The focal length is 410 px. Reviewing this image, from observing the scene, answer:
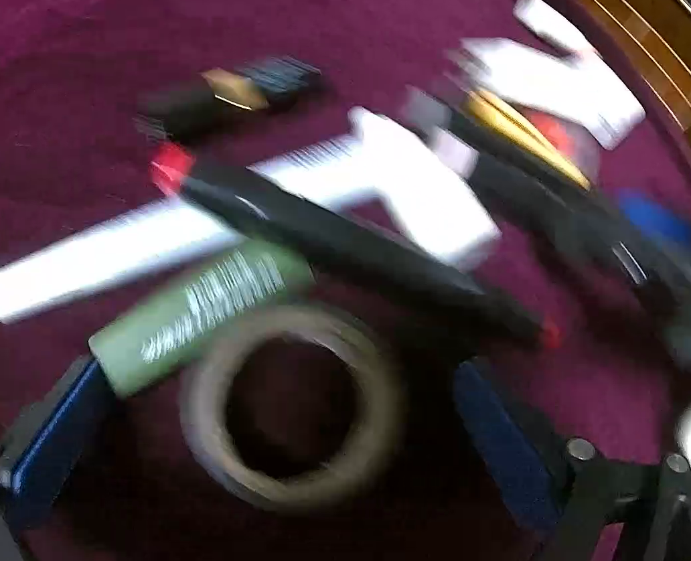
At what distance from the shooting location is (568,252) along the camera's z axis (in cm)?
13.4

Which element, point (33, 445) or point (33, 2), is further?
point (33, 2)

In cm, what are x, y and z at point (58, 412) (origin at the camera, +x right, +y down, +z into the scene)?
(-6.3, 3.2, 7.3)

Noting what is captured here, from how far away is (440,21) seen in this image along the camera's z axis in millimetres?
221

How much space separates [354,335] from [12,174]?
0.137 meters

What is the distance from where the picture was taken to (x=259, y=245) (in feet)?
0.379

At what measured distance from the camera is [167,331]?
0.102m

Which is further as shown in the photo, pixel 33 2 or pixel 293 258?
pixel 33 2

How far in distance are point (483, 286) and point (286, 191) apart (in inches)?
2.68

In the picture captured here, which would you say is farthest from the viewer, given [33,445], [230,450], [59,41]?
[59,41]

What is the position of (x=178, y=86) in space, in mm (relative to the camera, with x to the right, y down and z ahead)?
(-68, -81, 148)

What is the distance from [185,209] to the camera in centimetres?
12.3

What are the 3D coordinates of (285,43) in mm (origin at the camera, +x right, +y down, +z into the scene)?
(-26, -115, 174)

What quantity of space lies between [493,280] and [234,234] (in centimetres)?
9.9

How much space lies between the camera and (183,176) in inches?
4.13

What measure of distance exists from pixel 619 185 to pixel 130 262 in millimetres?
265

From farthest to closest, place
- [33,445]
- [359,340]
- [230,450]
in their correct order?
1. [359,340]
2. [230,450]
3. [33,445]

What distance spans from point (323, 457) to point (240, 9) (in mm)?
210

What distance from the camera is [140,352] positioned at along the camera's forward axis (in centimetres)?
9.9

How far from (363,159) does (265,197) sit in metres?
0.051

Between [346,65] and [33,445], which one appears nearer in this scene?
[33,445]

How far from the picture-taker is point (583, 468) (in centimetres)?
6.7

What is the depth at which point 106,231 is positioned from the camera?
0.116m
